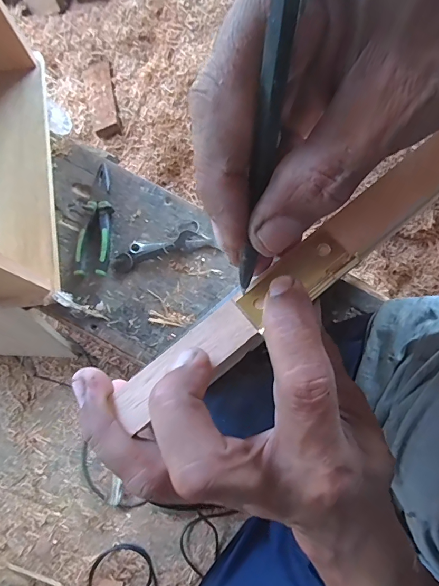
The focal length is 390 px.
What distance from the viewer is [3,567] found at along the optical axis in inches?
36.21

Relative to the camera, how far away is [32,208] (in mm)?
616

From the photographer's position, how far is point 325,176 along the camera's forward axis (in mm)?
115

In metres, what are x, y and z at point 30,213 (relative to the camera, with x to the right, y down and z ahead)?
(-0.292, -0.122, 0.614)

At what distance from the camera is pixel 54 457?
100.5 cm

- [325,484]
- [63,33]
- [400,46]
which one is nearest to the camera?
[400,46]

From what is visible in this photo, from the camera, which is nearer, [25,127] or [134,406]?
[134,406]

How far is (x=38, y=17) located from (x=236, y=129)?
1.44 metres

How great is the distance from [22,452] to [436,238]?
1.12 meters

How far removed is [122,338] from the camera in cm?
57.8

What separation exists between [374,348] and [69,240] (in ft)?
1.53

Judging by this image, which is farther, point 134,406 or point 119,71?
point 119,71

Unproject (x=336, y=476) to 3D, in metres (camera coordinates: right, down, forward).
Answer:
(0.042, 0.067, 0.139)

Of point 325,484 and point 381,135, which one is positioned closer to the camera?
point 381,135

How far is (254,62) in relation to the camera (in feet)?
0.34

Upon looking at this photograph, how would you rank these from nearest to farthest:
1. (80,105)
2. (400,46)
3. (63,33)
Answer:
(400,46)
(80,105)
(63,33)

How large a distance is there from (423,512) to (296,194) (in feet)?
1.14

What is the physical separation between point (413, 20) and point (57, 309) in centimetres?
56.2

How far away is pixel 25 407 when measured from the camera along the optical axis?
1034mm

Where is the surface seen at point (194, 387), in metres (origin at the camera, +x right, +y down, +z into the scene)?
(-0.009, 0.033, 0.133)

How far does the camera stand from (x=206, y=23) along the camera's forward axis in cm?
87.5

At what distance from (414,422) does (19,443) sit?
100.9 centimetres

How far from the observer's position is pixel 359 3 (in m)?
0.10
